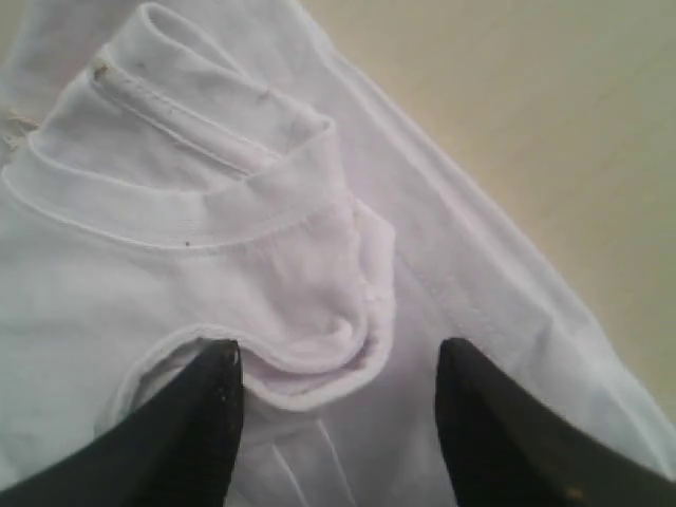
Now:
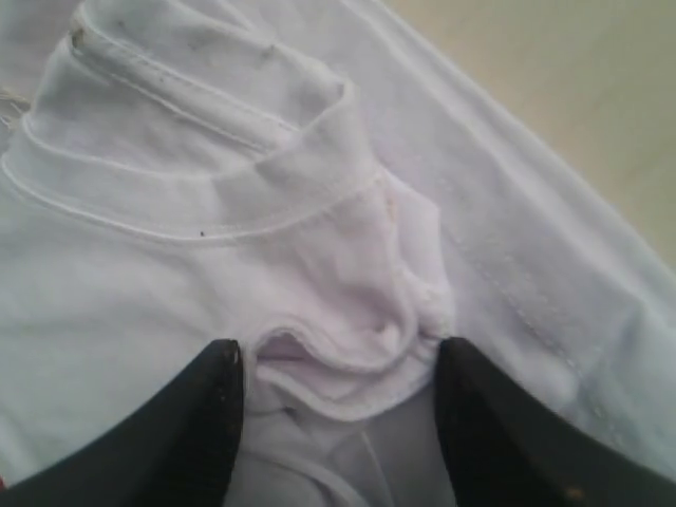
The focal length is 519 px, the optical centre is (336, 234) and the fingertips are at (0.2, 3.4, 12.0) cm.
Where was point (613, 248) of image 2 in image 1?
[531, 271]
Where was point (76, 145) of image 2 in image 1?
[77, 162]
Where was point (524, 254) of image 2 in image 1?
[462, 274]
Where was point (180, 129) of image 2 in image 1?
[177, 154]
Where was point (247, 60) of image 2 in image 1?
[246, 101]
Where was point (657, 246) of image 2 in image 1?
[563, 270]
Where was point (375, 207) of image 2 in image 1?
[344, 217]
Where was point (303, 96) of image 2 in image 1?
[292, 130]
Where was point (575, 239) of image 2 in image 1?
[502, 263]
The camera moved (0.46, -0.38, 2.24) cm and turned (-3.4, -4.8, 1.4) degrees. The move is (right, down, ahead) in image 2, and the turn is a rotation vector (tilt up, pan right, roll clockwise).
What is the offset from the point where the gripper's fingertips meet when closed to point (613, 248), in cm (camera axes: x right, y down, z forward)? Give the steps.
Same point in image 1: (531, 271)
Lens distortion: small
With the camera's turn undone = (531, 271) rotated by (3.4, 4.8, -1.4) degrees = (582, 235)
Parallax in x = 582 - 613 = -31 px
Pixels from centre = 582 - 336 = 246 px
Depth = (focal length × move right - pixels from centre × move ahead) / parallax = (519 × 0.46 - 246 × 2.24) / (-31) = (238.74 - 551.04) / (-31) = -312.3 / (-31) = 10.1 cm
Right of the camera = (x - centre x) × depth / focal length = (613 - 336) × 10.1 / 519 = 5.4 cm
Down from the camera = (y - centre y) × depth / focal length = (248 - 234) × 10.1 / 519 = 0.3 cm
Offset = (right, down, depth) - fingertips = (5.4, 0.3, 10.1) - (0.2, 3.4, 12.0) = (5.2, -3.1, -1.9) cm
Between the fingers? no
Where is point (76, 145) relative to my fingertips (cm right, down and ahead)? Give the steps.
Same point in image 1: (77, 162)
Lens distortion: small
With the camera's turn undone = (77, 162) rotated by (3.4, 4.8, -1.4) degrees = (125, 139)
Parallax in x = 125 - 76 = 49 px
Pixels from centre = 125 - 336 = -211 px
Depth = (focal length × move right - pixels from centre × move ahead) / parallax = (519 × 0.46 - (-211) × 2.24) / 49 = (238.74 - (-472.64)) / 49 = 711.38 / 49 = 14.5 cm
Right of the camera = (x - centre x) × depth / focal length = (76 - 336) × 14.5 / 519 = -7.3 cm
Down from the camera = (y - centre y) × depth / focal length = (145 - 234) × 14.5 / 519 = -2.5 cm
Offset = (right, down, depth) - fingertips = (-7.3, -2.5, 14.5) - (0.2, 3.4, 12.0) = (-7.5, -5.9, 2.5) cm
Between the fingers? no
